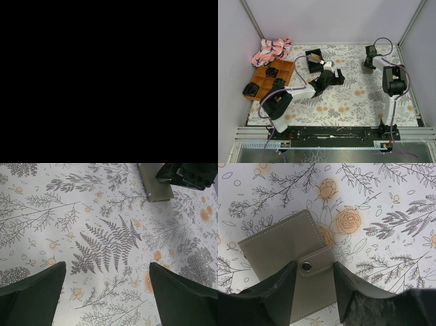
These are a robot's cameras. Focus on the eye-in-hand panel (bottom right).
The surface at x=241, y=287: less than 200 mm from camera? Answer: Yes
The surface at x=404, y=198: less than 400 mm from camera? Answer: Yes
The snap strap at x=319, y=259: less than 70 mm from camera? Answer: No
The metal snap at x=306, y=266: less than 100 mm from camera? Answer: No
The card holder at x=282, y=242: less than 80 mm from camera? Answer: No
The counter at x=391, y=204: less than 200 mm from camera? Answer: Yes
